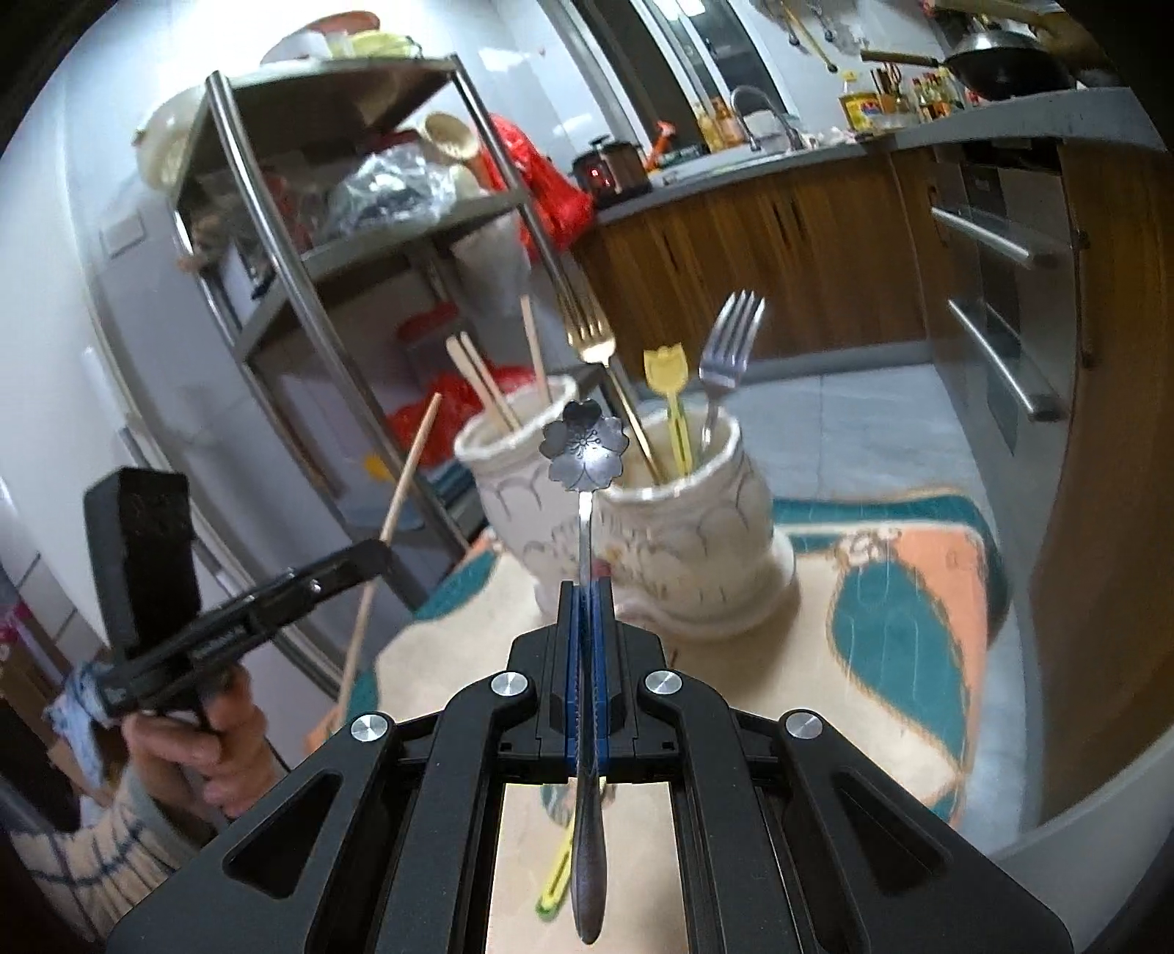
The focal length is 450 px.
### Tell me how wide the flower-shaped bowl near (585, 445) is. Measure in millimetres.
Around 28 mm.

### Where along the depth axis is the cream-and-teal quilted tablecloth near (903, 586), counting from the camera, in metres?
Around 0.22 m.

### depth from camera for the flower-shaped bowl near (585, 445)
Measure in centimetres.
Around 14 cm.

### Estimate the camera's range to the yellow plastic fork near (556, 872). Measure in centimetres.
Around 16 cm.

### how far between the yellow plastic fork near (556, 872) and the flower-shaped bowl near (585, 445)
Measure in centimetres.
Around 21 cm.

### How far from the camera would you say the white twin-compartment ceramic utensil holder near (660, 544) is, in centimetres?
Around 21 cm.

